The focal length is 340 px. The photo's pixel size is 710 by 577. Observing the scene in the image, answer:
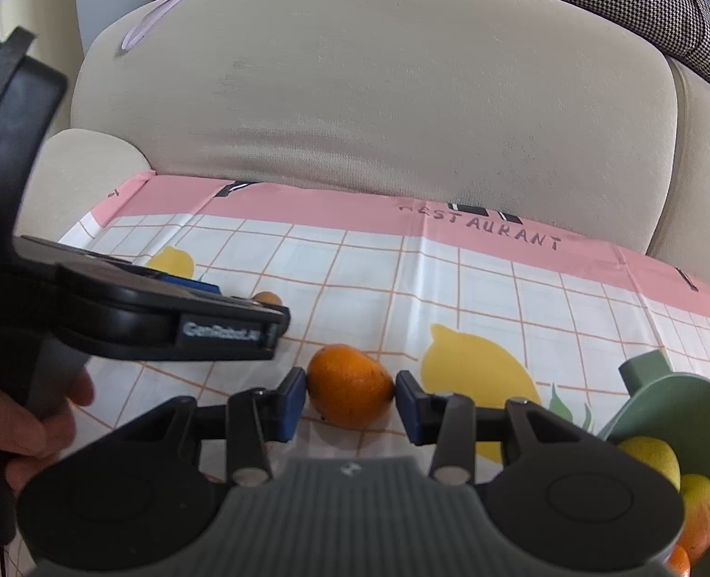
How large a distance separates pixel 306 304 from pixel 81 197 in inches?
15.42

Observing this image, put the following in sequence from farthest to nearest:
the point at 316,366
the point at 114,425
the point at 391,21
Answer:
the point at 391,21, the point at 114,425, the point at 316,366

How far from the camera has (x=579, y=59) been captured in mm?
268

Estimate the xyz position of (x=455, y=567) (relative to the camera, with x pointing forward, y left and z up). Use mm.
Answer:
(34, -14, -38)

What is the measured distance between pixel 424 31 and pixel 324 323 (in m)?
0.333

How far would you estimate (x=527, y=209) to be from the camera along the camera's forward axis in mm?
363

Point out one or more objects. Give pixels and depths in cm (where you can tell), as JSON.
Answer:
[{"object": "green bowl", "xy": [668, 400]}, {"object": "orange", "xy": [351, 386], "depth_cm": 13.2}, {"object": "lemon", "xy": [650, 458]}, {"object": "small brown fruit", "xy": [267, 298]}]

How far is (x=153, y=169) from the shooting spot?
460 mm

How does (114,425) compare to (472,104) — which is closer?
(114,425)

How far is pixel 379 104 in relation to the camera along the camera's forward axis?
346 millimetres

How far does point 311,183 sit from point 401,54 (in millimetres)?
190

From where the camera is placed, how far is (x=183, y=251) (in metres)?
0.283

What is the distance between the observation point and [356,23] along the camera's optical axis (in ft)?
1.012

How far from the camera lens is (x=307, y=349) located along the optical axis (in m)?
0.212

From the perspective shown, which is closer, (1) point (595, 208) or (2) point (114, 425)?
(2) point (114, 425)

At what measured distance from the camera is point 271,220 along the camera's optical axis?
317 mm

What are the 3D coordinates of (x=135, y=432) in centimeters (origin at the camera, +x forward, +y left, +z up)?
(6.6, 5.3, -3.5)

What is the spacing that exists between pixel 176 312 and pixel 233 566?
73mm
